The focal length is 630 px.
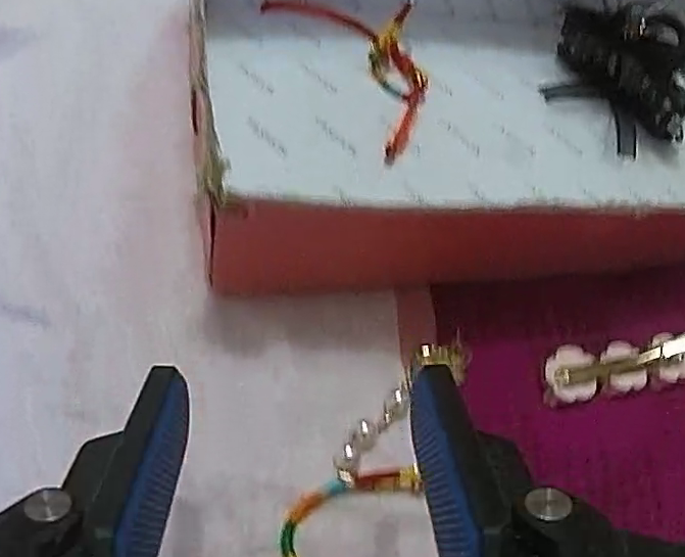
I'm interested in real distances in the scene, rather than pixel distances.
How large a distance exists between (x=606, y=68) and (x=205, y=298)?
0.711 feet

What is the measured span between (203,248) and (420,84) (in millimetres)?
119

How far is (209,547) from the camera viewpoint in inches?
5.72

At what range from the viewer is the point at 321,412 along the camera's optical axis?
0.567 feet

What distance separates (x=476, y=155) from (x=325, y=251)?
97 mm

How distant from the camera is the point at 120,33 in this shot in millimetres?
244

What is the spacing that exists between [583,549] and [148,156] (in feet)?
0.616

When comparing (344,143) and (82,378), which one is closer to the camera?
(82,378)

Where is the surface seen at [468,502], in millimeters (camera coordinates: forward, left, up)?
(80, -17, -30)

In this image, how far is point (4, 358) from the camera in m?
0.159

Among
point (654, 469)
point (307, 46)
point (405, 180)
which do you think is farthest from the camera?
point (307, 46)

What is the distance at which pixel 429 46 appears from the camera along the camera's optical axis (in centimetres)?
27.7

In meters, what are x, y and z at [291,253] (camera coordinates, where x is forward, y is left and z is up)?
(0.173, 0.014, 0.007)

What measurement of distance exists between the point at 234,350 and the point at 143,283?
0.035 m

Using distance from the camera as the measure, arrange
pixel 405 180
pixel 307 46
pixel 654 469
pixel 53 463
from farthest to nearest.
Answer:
pixel 307 46
pixel 405 180
pixel 654 469
pixel 53 463

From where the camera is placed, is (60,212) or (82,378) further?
(60,212)

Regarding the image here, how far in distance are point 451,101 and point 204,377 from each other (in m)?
0.158

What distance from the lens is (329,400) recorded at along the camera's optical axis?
0.575ft

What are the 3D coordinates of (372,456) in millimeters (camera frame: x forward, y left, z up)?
(168, -9, -49)

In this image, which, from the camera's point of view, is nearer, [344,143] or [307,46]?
[344,143]

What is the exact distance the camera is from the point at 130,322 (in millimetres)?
175

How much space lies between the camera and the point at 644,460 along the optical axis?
18.1cm

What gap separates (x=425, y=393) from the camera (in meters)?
0.110
